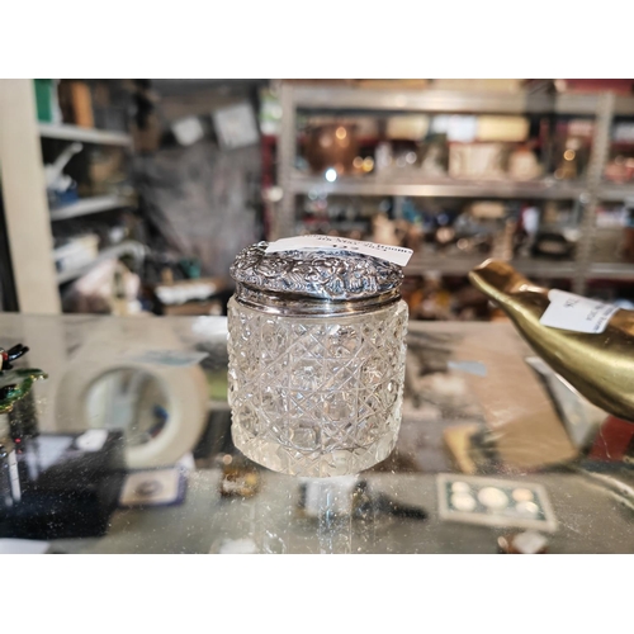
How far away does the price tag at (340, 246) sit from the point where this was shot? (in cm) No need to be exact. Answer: Approximately 34 cm
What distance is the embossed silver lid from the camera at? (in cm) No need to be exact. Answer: Approximately 33 cm
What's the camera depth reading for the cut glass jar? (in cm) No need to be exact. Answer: Approximately 33 cm
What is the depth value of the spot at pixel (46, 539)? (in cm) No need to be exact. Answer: Approximately 31 cm
